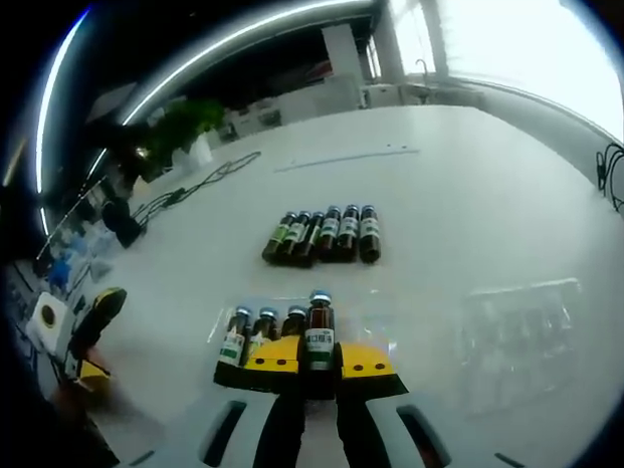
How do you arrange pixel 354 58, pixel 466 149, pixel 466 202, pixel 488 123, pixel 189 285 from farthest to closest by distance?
pixel 354 58, pixel 488 123, pixel 466 149, pixel 189 285, pixel 466 202

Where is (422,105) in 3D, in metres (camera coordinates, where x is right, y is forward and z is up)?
(0.468, 0.713, 0.565)

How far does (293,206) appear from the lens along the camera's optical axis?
0.979 feet

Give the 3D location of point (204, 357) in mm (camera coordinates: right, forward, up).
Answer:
(-99, 151, -109)

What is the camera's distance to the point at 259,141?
0.774 meters

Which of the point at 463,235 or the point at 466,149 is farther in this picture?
the point at 466,149

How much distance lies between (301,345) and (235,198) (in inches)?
13.68

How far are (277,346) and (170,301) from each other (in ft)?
0.698

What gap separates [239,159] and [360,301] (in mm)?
615

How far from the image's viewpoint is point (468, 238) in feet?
0.551

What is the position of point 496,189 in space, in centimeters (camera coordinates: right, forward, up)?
(25.3, 20.7, 6.4)

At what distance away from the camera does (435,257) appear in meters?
0.166

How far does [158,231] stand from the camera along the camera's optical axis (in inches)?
16.19

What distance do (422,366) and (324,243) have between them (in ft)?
0.442

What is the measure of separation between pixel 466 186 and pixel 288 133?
0.659 m

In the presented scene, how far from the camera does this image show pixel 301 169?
401mm

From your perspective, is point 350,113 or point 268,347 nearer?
point 268,347

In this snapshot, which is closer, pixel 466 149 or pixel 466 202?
pixel 466 202

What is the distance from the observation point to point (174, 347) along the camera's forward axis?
0.164m

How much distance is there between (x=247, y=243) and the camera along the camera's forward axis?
261 mm

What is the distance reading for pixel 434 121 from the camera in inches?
19.59

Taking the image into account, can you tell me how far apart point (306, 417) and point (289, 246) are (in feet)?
0.500

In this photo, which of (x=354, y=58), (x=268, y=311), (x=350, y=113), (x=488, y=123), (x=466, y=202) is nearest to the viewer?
(x=268, y=311)
